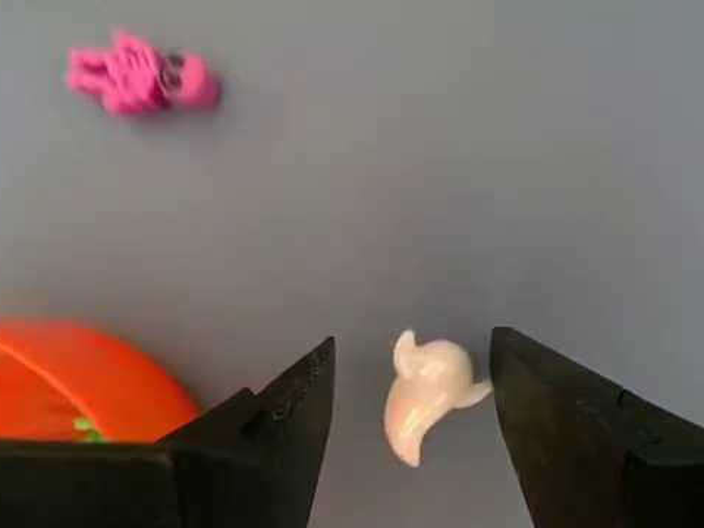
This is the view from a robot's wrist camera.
Estimate the camera's range to the small white trinket at pixel <421, 396>. Give it in mm. A rough figure will do. Number only.
107
The pink trinket at pixel <143, 78> — depth, in mm? A rough figure will do. Number only.
113
How far is the pink trinket at pixel <143, 78> located from point <453, 200>, in mm? A rough figure will do. Number only.
79
Camera-to-point <650, 91> range, in mm? A rough figure will do. Number only.
110
